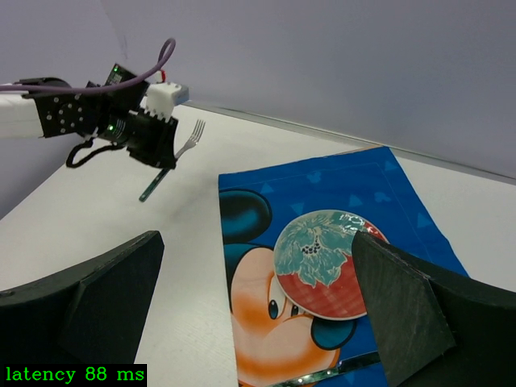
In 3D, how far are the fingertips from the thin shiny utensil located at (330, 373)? roughly 16.7 inches
